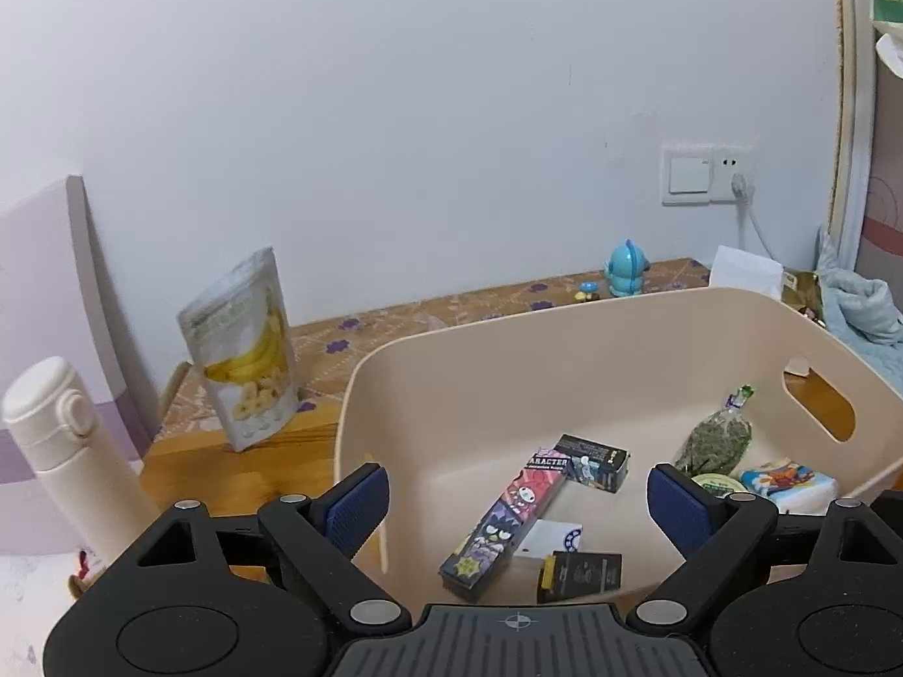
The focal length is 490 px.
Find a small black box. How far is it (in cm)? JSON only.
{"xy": [596, 462], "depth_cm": 32.8}
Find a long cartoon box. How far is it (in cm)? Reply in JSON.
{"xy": [504, 525], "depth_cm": 27.1}
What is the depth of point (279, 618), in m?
0.055
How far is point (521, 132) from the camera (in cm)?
56.2
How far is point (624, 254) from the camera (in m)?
0.575
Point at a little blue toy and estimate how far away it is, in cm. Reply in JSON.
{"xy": [626, 268], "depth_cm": 57.9}
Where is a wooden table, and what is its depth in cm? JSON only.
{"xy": [194, 449], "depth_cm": 39.5}
